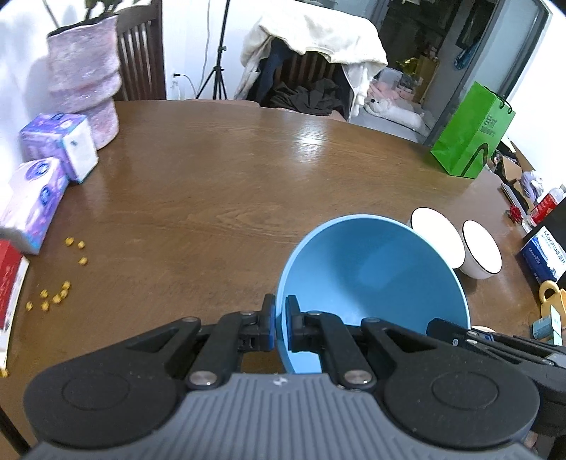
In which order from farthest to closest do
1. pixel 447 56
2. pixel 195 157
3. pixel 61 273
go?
pixel 447 56
pixel 195 157
pixel 61 273

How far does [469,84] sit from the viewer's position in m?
1.725

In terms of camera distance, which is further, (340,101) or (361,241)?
(340,101)

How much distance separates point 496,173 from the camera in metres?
1.262

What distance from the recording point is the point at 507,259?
1.596ft

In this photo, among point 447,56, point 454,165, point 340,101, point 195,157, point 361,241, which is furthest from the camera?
point 447,56

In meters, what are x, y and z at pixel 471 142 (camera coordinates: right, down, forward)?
(0.507, -0.250, 0.538)

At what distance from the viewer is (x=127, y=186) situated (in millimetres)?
361

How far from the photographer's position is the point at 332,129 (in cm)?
59.2

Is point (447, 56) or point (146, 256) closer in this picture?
point (146, 256)

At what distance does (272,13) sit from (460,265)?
1.196m

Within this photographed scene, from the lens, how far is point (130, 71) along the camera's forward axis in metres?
0.614

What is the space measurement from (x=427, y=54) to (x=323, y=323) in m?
4.397

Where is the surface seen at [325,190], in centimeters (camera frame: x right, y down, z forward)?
(7.8, -7.9, 45.0)

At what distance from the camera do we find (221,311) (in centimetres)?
28.8

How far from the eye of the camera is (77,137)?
294 millimetres

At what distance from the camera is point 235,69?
1438 millimetres

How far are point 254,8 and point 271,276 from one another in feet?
5.435

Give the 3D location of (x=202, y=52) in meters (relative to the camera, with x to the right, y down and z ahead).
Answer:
(-0.487, -1.135, 1.295)

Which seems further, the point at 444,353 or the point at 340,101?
the point at 340,101

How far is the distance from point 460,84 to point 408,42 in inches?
70.34

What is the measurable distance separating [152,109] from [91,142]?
21.2cm

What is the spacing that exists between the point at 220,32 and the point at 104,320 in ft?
5.288
